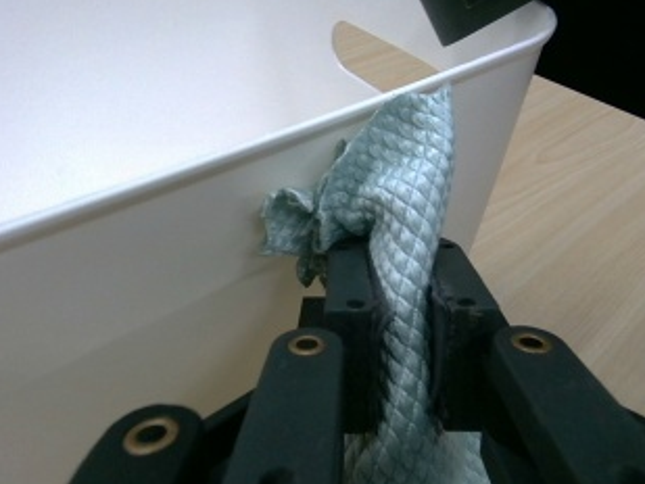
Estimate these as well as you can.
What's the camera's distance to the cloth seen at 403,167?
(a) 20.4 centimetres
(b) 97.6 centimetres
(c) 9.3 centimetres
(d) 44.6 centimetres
(c) 9.3 centimetres
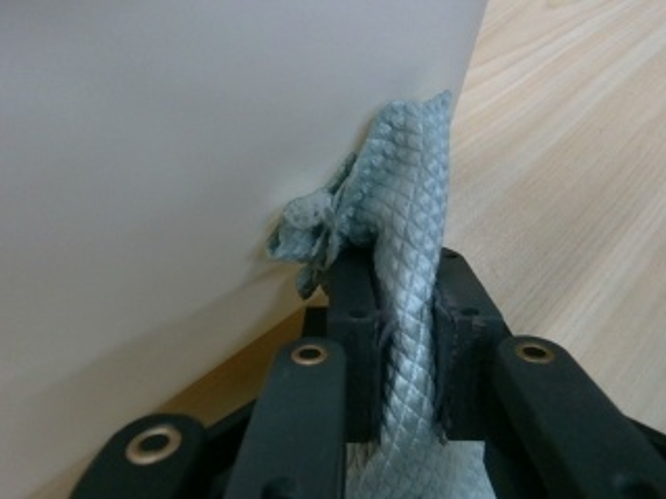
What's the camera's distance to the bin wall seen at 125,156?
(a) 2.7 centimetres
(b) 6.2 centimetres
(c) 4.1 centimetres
(b) 6.2 centimetres
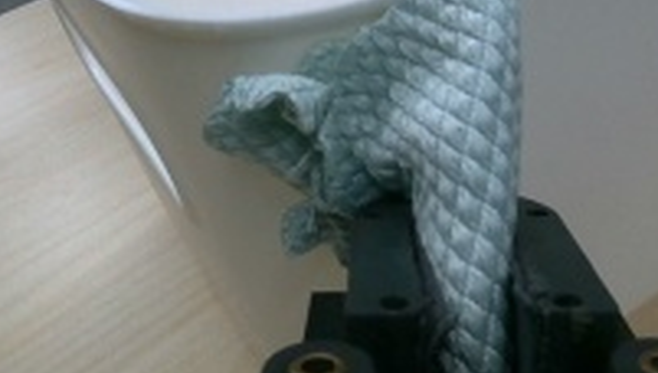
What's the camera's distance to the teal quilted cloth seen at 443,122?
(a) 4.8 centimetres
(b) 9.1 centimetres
(b) 9.1 centimetres
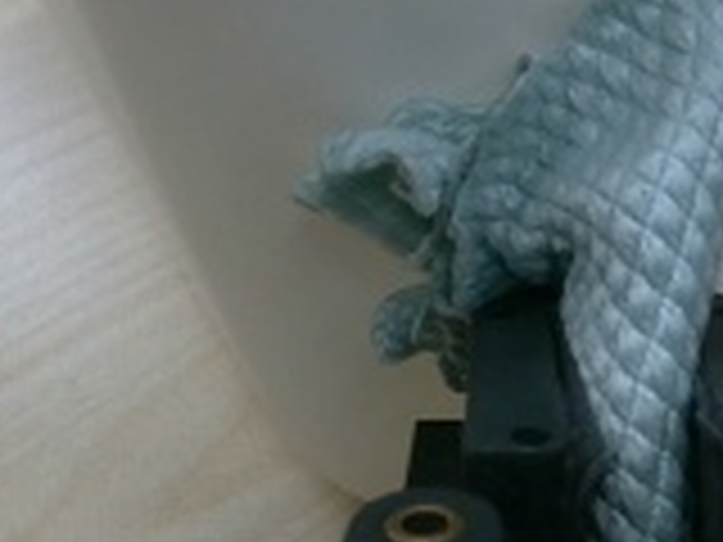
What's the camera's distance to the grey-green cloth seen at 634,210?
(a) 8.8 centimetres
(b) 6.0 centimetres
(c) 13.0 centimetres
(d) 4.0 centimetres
(a) 8.8 centimetres
